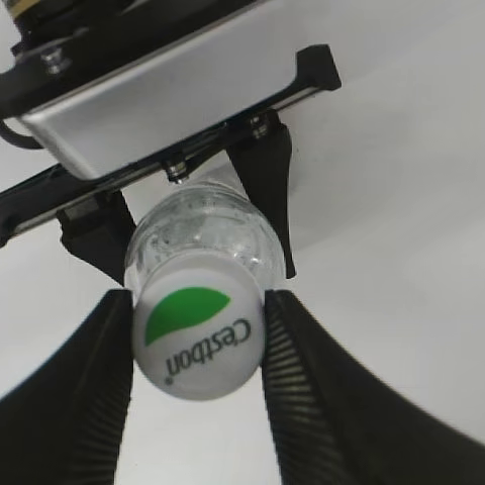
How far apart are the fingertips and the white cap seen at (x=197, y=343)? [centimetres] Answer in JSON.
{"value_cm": 1.1}

